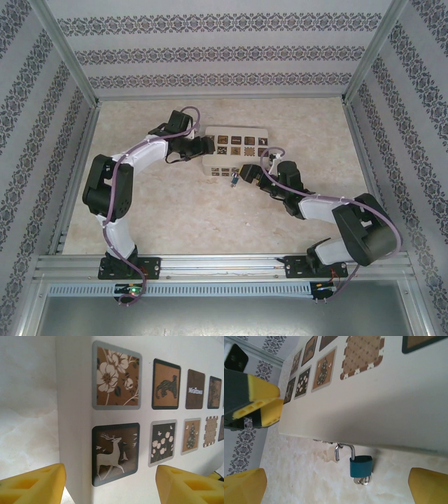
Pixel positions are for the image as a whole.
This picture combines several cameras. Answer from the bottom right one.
What's the camera depth reading for the beige tiled box at 395,405 in cm?
6.7 cm, roughly.

Camera distance of the tiny teal-blue padlock at 361,466 in cm?
Maybe 15.0 cm.

Which is closer to where the photo was taken from, the marbled counter at 300,478 or the spot at 284,376?
I'd say the marbled counter at 300,478.

From where this photo was taken, how far away is the spot at 287,401 in cm?
I'd estimate 21.3 cm.

Could you check which is nearer to the camera, the spot at 405,419 or the spot at 353,402?
The spot at 405,419 is closest.

The spot at 404,380 is how far from the camera in cm?
Somewhere near 6.6 cm.

Based on this photo, what's the distance between the beige tiled box at 395,405 and the marbled counter at 300,478 in cm?
Just about 29.1 cm.

what is distance of the spot at 381,370 to the camera
I need it in cm.
Close to 7.8 cm.

